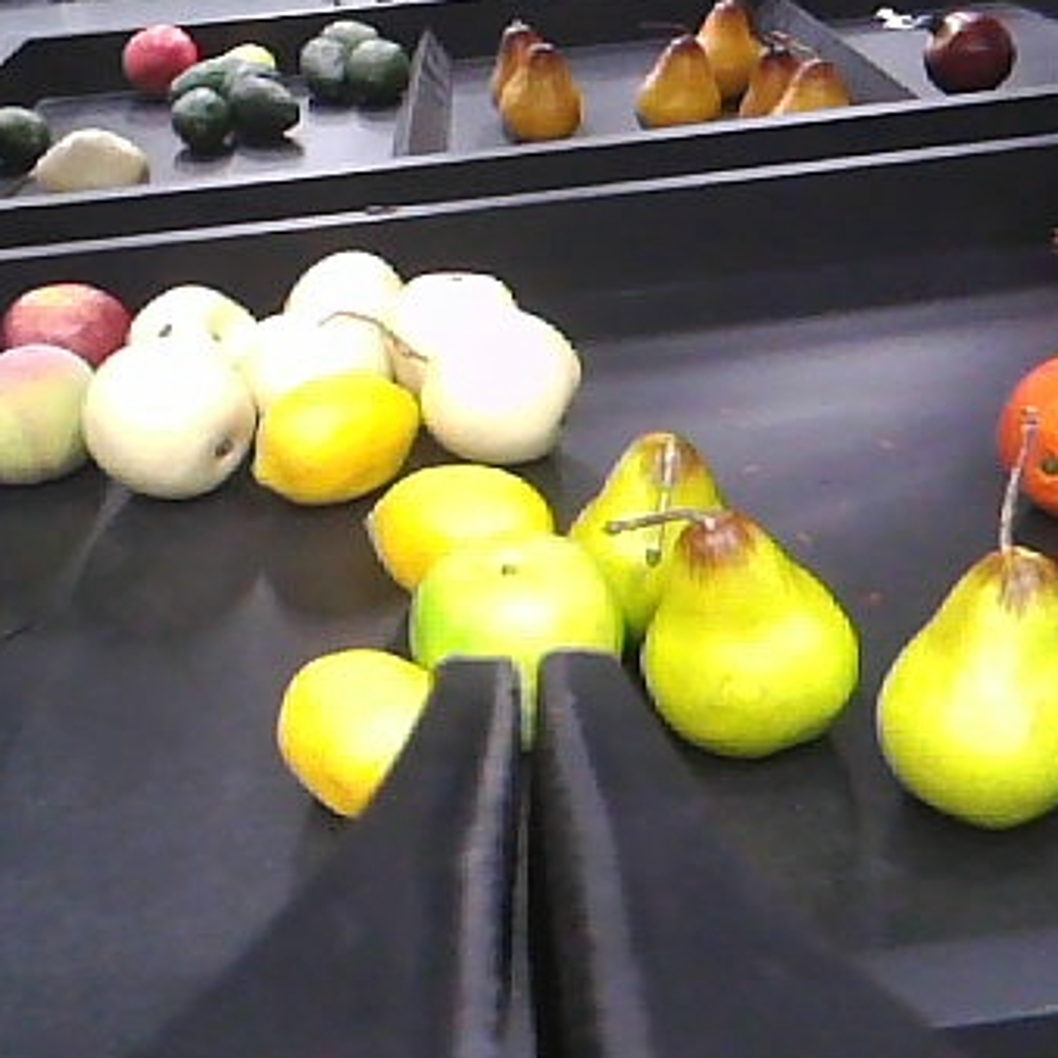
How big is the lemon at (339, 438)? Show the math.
Physical span ≈ 7.8 cm
Edges: (257, 438), (413, 438)
Span in pixels = 413 − 257 = 156 px
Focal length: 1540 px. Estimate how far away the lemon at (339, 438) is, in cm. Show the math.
Depth = focal length × physical span / span in pixels = 1540 × 7.8 / 156 = 77.0 cm
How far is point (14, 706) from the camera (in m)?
0.643
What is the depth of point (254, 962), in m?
0.076
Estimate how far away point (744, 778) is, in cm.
55.3
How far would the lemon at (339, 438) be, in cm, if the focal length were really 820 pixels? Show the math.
Depth = focal length × physical span / span in pixels = 820 × 7.8 / 156 = 41.0 cm
